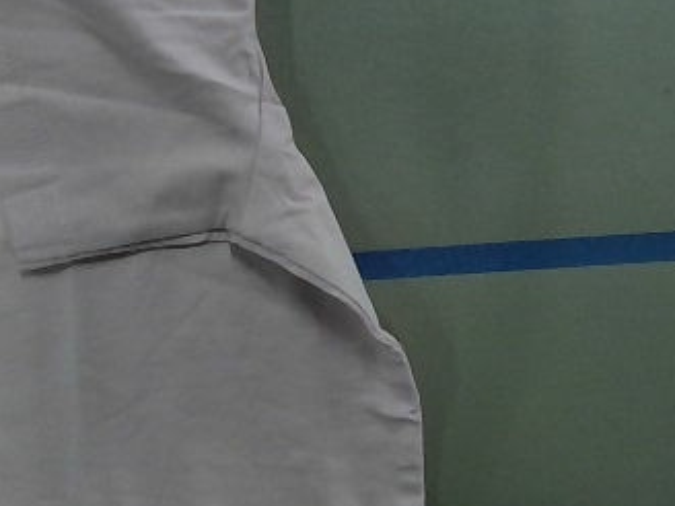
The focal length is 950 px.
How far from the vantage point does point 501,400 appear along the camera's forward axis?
318 millimetres

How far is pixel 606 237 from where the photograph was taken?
0.313 m

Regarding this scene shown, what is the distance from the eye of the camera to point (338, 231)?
1.038 ft

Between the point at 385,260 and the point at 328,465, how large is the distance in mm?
71

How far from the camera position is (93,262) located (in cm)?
33.0

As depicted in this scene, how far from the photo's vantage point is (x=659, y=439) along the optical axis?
0.312 metres

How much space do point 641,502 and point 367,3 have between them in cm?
19.1

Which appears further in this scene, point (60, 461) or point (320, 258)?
point (60, 461)

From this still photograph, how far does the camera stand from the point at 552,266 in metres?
0.315

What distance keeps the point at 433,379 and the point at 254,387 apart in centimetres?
6.0

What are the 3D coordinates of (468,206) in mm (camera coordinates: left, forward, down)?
(-44, 318, -16)

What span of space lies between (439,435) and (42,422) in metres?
0.134

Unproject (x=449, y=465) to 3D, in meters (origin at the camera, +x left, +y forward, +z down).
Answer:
(-0.038, 0.321, 0.071)

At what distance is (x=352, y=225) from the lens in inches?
12.70

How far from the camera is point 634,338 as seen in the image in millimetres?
312

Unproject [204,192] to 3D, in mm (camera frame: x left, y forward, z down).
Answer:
(44, 323, -20)

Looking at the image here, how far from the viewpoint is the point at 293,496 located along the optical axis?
12.85 inches

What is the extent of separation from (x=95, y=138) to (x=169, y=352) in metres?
0.076

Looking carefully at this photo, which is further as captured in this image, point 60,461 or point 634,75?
point 60,461

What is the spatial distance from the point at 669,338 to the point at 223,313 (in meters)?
0.150
